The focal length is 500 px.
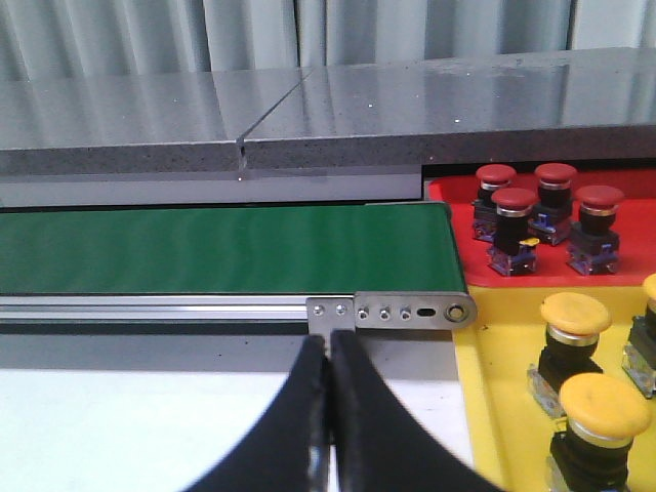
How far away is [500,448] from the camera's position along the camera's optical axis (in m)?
0.28

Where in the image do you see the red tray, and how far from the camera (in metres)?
[641,261], 0.467 metres

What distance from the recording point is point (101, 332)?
1.466ft

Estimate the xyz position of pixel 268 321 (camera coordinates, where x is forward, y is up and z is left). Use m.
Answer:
(0.362, -0.062, 0.041)

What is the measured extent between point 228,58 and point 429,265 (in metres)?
1.04

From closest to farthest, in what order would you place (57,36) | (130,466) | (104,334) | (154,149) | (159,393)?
(130,466) → (159,393) → (104,334) → (154,149) → (57,36)

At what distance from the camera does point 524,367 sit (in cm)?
36.5

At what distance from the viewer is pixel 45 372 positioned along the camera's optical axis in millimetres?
405

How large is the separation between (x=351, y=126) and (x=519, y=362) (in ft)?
1.21

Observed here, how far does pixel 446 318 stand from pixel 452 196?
0.31 metres

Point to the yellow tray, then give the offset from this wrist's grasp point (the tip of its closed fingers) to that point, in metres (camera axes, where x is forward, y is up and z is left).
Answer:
(502, 350), offset (0.266, -0.055, -0.131)

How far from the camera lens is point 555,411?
0.32m

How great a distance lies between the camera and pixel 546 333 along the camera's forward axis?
0.31 metres

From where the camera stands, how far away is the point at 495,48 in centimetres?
116.1

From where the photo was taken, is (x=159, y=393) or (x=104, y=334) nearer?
(x=159, y=393)

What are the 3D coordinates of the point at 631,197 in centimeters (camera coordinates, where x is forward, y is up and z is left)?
(59.4, 4.3, -35.8)

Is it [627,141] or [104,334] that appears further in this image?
[627,141]

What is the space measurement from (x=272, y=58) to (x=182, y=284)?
3.133ft

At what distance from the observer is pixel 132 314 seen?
0.37 meters
